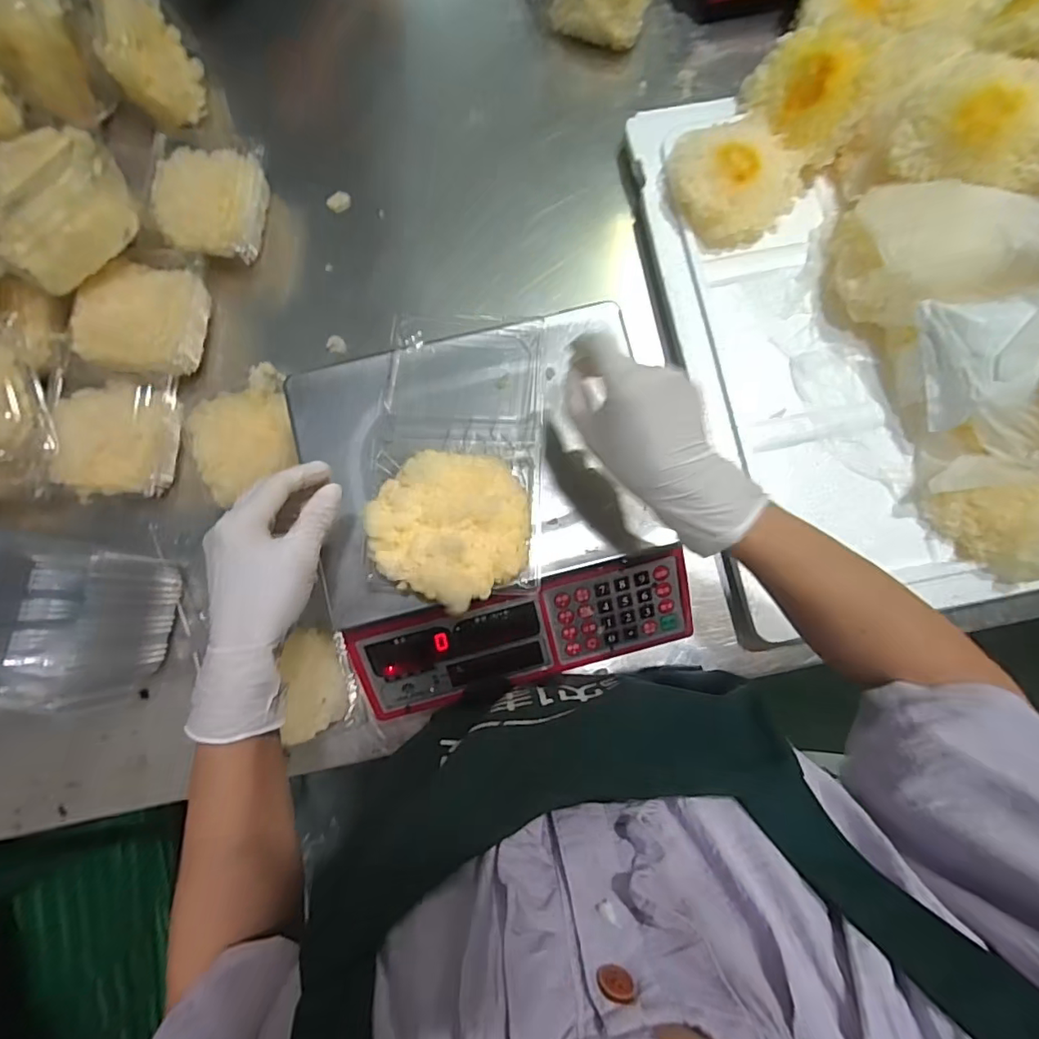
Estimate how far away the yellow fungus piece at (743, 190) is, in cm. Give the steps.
Edge pixels: (664, 183), (804, 183)
True span ≈ 14.4 cm
Span in the image = 804 - 664 = 140 px
Focal length ≈ 530 px
Distance from the camera = focal length * true span / span in the image = 530 * 14.4 / 140 = 54.5 cm
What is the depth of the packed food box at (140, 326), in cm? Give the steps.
Edge pixels: (69, 318), (210, 318)
True span ≈ 14.2 cm
Span in the image = 210 - 69 = 141 px
Distance from the camera = focal length * true span / span in the image = 530 * 14.2 / 141 = 53.4 cm
